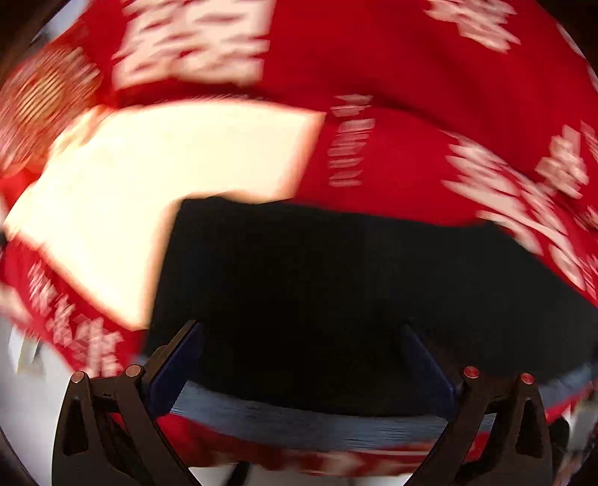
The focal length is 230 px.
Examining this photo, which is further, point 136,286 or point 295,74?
point 295,74

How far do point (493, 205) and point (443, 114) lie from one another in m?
0.206

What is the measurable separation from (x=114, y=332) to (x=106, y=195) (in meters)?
0.184

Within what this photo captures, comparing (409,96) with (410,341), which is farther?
(409,96)

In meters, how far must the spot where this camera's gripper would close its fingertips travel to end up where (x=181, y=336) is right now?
0.067

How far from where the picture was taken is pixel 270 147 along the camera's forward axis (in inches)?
10.62

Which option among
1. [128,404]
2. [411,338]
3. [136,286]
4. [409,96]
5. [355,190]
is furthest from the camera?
[409,96]

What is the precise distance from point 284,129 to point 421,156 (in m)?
0.202

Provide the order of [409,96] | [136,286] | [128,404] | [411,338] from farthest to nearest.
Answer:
[409,96] > [136,286] > [411,338] > [128,404]

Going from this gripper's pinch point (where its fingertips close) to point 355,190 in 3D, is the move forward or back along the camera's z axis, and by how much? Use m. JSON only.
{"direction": "forward", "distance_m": 0.118}

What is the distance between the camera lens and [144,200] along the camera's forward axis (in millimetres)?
215

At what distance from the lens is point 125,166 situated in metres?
0.240

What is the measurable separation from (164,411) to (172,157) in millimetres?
286

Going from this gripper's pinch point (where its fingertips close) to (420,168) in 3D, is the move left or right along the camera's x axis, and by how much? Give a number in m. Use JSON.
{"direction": "right", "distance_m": 0.164}

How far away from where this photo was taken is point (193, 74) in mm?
318

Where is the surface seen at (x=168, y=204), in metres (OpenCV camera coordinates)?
(-0.140, -0.053, 0.214)

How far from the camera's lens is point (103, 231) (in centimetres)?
19.7

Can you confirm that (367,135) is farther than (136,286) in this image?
Yes

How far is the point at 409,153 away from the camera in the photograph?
0.282m

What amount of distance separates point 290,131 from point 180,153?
154 millimetres

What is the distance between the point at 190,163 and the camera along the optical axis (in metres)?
0.243

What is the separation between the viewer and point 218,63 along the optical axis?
30.2 centimetres

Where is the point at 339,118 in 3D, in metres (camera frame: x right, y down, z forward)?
(0.065, -0.221, 0.327)

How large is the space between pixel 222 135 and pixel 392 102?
301 mm

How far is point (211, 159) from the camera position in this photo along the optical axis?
0.249m

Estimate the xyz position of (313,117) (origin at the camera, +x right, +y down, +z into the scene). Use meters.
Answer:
(0.021, -0.213, 0.315)

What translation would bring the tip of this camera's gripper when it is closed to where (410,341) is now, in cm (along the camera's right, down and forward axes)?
(5.3, 0.7, -3.6)
